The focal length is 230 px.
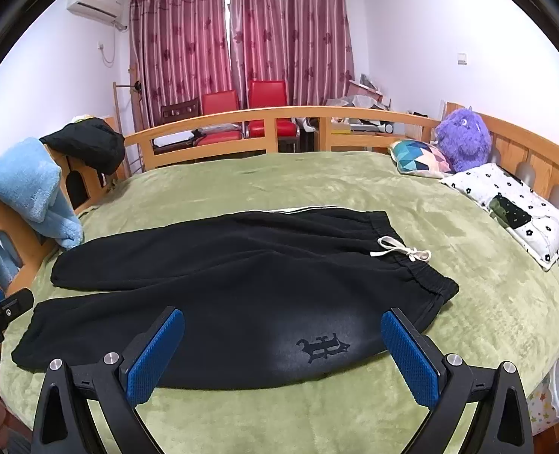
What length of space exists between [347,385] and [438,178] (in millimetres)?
1016

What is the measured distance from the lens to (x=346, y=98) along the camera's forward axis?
6.267ft

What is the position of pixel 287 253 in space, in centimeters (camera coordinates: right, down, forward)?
(1.5, 5.2, 45.3)

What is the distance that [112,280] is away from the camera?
418mm

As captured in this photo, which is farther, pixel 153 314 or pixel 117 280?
pixel 117 280

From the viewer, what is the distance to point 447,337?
0.890 feet

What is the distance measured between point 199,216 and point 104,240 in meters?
0.30

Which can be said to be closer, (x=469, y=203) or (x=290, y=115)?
(x=469, y=203)

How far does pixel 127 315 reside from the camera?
13.35 inches

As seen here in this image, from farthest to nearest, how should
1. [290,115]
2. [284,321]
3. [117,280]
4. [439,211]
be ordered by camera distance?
[290,115], [439,211], [117,280], [284,321]

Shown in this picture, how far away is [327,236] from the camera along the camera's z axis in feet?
1.60

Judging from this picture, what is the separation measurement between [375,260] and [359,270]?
0.05 m

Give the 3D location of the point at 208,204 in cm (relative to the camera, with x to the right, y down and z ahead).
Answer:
(-23.0, -7.5, 72.5)

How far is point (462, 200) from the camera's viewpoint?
0.70 metres

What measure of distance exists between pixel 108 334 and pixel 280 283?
33.5 centimetres

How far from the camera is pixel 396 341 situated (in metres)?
0.09

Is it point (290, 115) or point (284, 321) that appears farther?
point (290, 115)

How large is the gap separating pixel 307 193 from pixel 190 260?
17.08 inches

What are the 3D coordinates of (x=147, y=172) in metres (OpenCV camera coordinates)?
(-0.686, -0.293, 1.049)

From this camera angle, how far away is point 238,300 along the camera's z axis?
1.205 feet

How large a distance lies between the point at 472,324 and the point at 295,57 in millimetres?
2511

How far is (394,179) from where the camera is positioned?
2.827 feet

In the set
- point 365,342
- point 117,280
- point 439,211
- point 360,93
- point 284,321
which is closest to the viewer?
point 365,342
